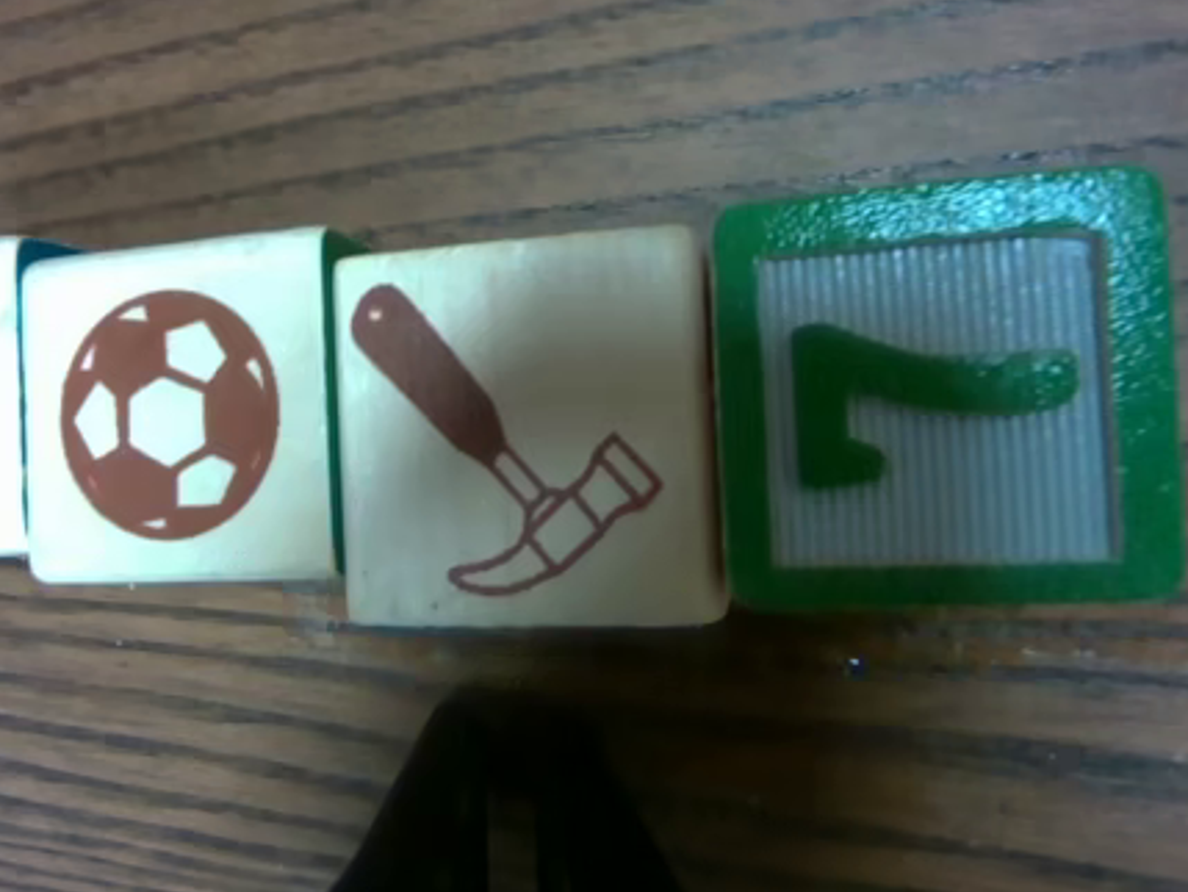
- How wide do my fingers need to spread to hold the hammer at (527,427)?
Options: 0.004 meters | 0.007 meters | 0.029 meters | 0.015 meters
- 0.029 meters
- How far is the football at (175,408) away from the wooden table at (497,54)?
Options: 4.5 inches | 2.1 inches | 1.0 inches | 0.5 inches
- 2.1 inches
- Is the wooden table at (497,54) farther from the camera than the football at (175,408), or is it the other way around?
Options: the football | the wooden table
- the wooden table
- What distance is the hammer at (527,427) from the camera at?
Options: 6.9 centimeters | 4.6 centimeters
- 6.9 centimeters
